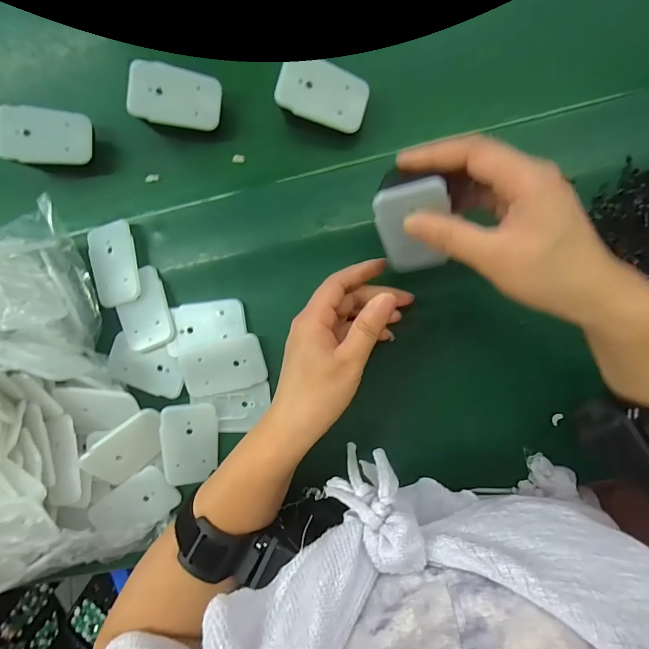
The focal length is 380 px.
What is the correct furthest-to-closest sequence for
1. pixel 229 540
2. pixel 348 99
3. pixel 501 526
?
1. pixel 348 99
2. pixel 229 540
3. pixel 501 526

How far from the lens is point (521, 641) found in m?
0.149

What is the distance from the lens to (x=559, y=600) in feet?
0.485

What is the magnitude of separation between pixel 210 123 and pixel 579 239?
0.274 meters

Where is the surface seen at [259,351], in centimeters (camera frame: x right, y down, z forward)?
(-5.5, 2.3, 31.5)

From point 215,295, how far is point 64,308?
111 mm

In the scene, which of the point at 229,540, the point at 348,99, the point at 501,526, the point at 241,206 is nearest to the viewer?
the point at 501,526

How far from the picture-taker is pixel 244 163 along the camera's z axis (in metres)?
0.325

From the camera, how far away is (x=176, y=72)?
0.291 meters

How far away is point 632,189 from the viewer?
292mm

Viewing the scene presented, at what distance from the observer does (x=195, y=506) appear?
25.6cm

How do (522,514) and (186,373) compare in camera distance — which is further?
(186,373)

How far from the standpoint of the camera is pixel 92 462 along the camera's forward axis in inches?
11.63

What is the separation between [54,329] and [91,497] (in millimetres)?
139

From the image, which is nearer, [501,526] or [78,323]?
[501,526]

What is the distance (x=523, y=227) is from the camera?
19.7 cm

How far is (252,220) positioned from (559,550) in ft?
1.005

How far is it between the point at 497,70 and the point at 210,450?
0.718 meters

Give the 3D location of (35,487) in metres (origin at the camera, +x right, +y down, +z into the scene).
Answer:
(-0.211, 0.119, 0.273)

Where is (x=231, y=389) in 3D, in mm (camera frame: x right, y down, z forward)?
(-78, 55, 319)

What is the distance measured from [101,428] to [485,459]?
0.318 meters

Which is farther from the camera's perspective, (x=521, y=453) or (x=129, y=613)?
(x=521, y=453)

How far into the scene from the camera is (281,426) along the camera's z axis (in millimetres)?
236
